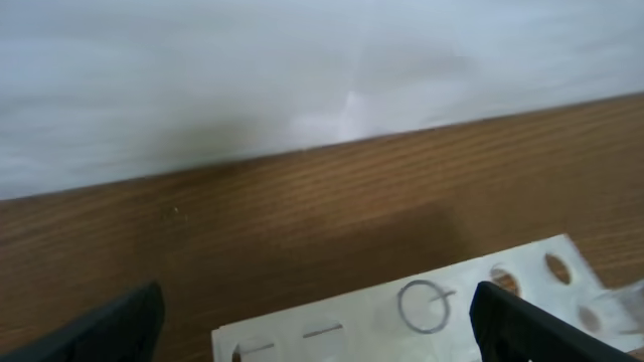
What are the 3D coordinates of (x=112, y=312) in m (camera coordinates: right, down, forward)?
(-0.047, 0.030, 0.075)

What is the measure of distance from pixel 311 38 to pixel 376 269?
170 millimetres

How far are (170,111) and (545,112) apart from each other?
1.235 feet

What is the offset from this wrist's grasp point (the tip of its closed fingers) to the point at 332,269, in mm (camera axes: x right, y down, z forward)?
(12, 30, 147)

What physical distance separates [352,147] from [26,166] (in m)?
0.260

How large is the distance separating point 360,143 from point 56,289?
10.40 inches

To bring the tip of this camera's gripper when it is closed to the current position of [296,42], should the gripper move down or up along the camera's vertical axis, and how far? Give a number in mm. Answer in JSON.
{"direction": "up", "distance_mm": 125}

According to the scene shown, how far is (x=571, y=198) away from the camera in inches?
11.50

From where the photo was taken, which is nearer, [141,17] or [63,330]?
[63,330]

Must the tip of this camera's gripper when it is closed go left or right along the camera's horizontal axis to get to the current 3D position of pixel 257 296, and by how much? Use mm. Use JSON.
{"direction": "left", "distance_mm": 42}

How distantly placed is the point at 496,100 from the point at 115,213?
360mm

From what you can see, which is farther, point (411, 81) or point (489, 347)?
point (411, 81)

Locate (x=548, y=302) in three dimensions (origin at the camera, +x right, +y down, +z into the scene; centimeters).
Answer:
(10.8, 5.6, 15.0)

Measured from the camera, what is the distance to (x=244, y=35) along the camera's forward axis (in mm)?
196

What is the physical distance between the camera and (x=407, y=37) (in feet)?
0.749

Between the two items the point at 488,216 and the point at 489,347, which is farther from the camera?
the point at 488,216

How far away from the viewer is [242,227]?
258mm

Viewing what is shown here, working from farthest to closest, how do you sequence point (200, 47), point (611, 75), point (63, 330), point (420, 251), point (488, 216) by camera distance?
point (611, 75)
point (488, 216)
point (420, 251)
point (200, 47)
point (63, 330)

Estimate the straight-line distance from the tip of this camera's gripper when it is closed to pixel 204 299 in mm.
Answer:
159

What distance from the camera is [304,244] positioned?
253 mm

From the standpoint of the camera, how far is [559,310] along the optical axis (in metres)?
0.149

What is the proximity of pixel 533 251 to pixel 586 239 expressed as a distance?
0.160m

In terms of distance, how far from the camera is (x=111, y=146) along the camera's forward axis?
243 millimetres

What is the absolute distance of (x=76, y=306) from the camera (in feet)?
0.721

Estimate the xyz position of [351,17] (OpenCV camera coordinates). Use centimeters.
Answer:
(2.2, -10.4, 20.4)

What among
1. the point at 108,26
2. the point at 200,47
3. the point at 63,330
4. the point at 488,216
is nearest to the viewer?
the point at 63,330

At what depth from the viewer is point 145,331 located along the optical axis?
88 mm
